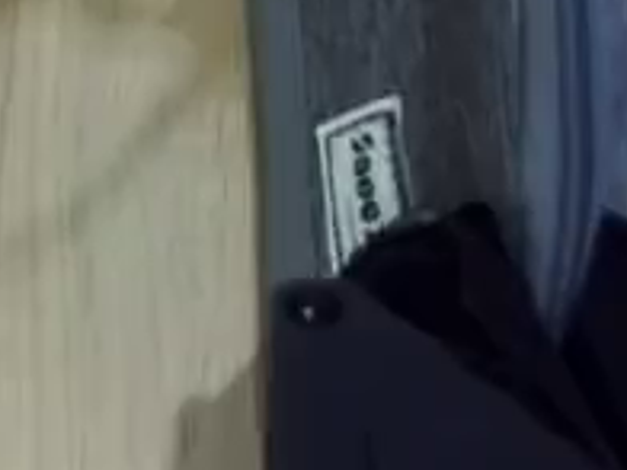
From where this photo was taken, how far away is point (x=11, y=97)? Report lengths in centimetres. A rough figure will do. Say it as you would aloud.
Twenty-seven centimetres.
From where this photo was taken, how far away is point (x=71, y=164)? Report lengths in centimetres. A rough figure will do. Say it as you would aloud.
Twenty-seven centimetres.
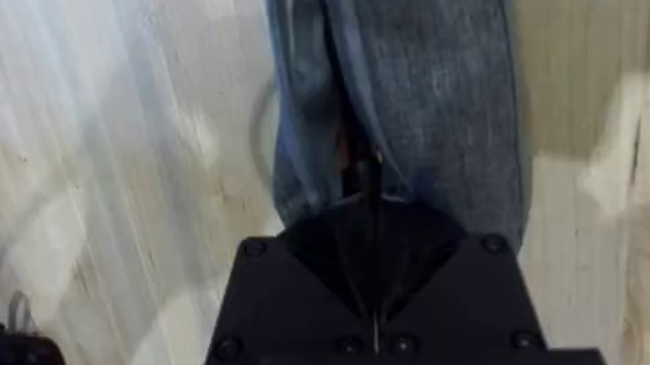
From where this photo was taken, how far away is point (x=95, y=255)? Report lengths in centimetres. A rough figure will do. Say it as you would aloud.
Thirty-four centimetres.
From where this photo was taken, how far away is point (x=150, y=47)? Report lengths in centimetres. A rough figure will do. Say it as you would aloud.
Twenty-seven centimetres.
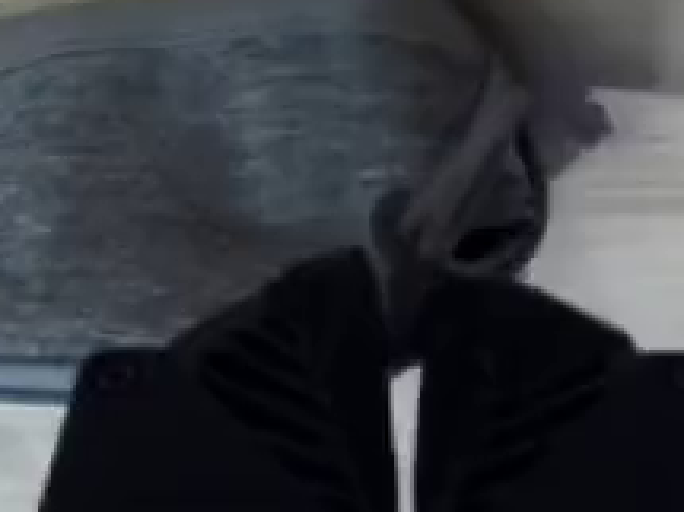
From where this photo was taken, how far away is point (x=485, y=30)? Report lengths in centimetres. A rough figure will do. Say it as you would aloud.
Twenty-five centimetres.
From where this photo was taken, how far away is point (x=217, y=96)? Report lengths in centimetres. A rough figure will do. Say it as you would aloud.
Twenty-four centimetres.
